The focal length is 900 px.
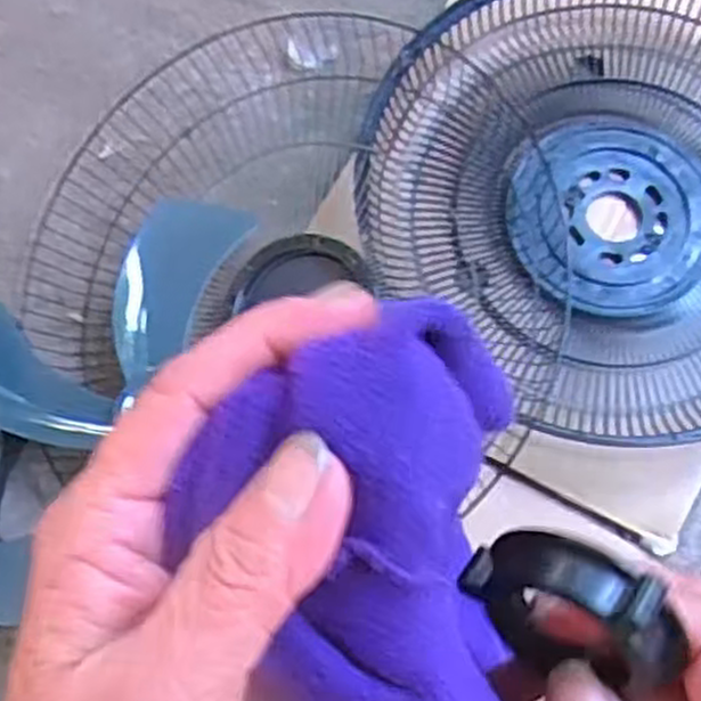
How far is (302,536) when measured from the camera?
0.559ft

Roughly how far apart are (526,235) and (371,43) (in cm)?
22.9

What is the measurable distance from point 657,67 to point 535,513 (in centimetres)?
39.6

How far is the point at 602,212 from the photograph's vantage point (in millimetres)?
734

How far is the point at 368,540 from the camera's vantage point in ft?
0.57

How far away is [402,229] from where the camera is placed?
73.7 centimetres

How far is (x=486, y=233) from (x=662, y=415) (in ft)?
0.67

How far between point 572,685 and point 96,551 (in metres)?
0.11

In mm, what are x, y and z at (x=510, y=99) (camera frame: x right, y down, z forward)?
(134, -206, 770)

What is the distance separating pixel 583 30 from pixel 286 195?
0.940 feet

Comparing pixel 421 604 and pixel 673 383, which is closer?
pixel 421 604

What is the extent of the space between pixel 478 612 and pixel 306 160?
60.0cm

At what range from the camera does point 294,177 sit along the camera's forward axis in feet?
2.51

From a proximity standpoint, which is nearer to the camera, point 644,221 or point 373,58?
point 644,221

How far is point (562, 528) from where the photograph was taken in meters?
0.67

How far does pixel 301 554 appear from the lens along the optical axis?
171mm

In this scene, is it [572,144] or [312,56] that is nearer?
[572,144]

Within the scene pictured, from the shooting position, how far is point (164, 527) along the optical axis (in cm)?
18.8

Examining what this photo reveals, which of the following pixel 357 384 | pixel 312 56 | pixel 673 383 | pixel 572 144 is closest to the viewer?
pixel 357 384

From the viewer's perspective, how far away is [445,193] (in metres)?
0.75

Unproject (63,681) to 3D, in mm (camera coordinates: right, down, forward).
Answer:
(-55, 64, 174)

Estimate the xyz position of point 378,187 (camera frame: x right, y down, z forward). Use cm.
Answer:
(2.5, -12.9, 74.5)

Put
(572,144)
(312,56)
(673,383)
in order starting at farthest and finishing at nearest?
1. (312,56)
2. (572,144)
3. (673,383)
